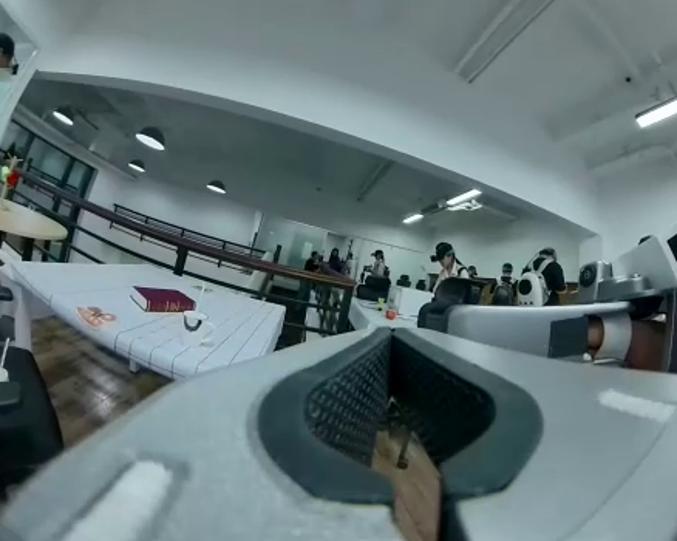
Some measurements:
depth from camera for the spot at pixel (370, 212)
5.5 meters
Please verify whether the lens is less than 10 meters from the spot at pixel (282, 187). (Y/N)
Y
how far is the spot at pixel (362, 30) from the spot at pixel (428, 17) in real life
0.7 meters
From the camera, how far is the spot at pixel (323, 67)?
1.6 meters
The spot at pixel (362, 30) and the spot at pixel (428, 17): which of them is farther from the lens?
The spot at pixel (362, 30)
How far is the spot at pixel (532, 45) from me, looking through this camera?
1.1 meters
